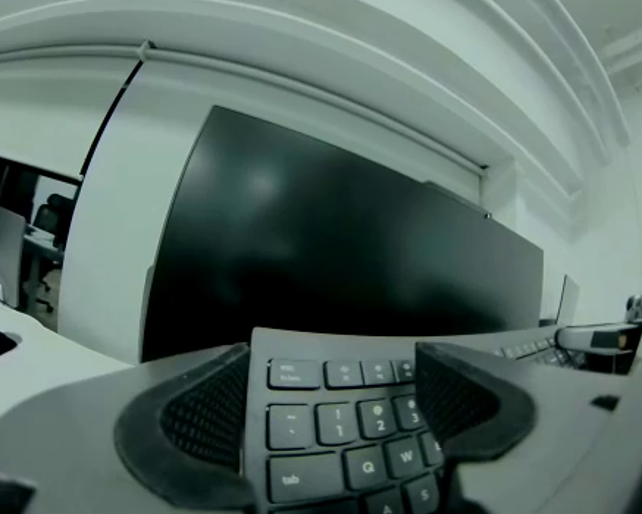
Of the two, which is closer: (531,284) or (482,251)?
(482,251)

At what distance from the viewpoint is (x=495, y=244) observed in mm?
255

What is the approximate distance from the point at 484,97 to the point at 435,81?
28.7cm

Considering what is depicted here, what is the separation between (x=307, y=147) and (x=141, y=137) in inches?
33.90

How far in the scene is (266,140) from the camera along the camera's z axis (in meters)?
0.16

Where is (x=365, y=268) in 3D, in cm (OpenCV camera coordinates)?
(3.8, 1.0, 18.8)

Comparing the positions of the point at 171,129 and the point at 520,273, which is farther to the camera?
the point at 171,129

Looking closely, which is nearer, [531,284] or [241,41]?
[531,284]

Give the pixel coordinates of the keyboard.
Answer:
(340, 450)

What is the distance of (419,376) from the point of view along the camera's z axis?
0.09m

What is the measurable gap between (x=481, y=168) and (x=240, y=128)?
1355 millimetres

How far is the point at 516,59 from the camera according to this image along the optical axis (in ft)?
2.65

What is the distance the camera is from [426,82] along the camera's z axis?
0.68 metres

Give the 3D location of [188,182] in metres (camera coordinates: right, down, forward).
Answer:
(-0.098, -0.052, 0.146)

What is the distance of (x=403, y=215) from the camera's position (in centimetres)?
20.2

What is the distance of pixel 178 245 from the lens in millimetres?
144

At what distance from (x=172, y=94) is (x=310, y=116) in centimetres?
56.0

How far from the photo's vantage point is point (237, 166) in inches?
6.15
